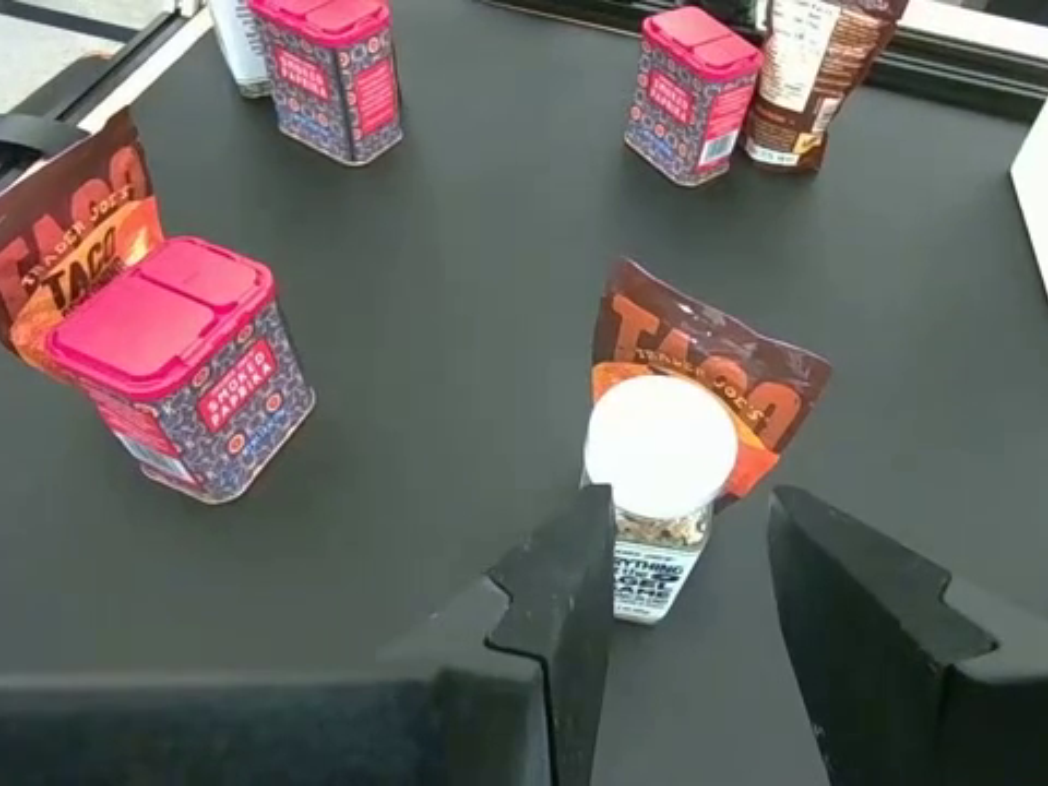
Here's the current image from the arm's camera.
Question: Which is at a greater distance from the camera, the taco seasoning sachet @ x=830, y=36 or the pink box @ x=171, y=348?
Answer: Comparing the taco seasoning sachet @ x=830, y=36 with the pink box @ x=171, y=348, the object at greater depth is the taco seasoning sachet.

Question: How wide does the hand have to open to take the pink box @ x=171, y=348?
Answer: In reality, the pink box @ x=171, y=348 is 0.071 m wide.

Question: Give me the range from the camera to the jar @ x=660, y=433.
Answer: From the lens, the jar @ x=660, y=433 is about 0.211 m away.

